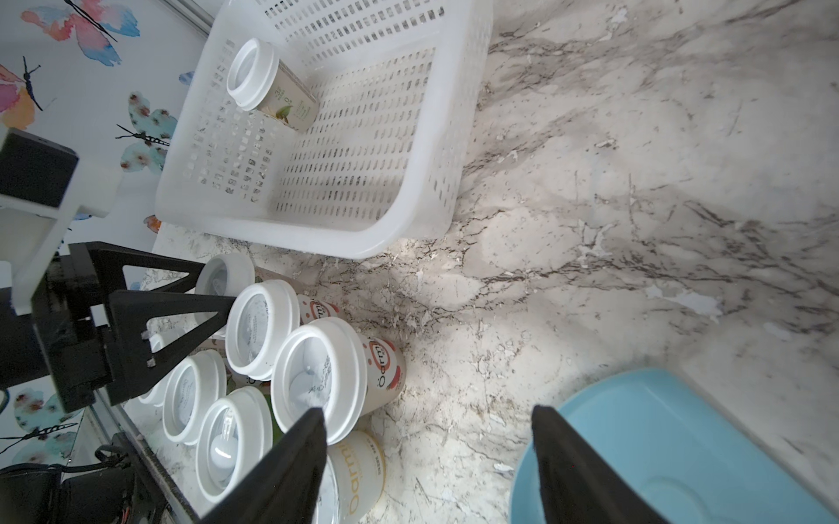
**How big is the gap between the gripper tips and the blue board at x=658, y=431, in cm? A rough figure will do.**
Something like 14 centimetres.

